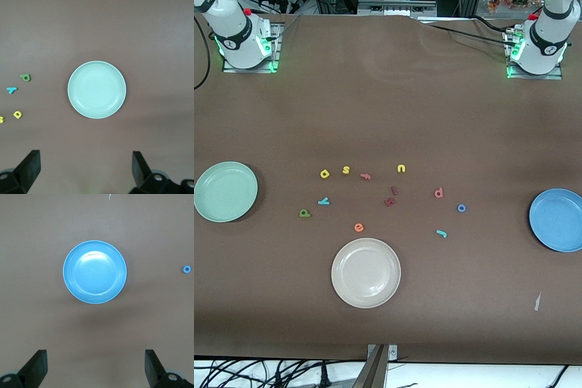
From where the picture was taken, the blue plate near (x=94, y=272) is about 536 mm away.
In camera coordinates, the spot at (x=73, y=360) has a depth of 601 mm.
Along the camera's viewing axis, the spot at (x=122, y=326) is 572 mm out.
The depth at the spot at (x=113, y=334) is 578 mm.
From the lens, the spot at (x=133, y=280) is about 543 mm away.
In camera coordinates, the spot at (x=86, y=372) has a depth of 610 mm.
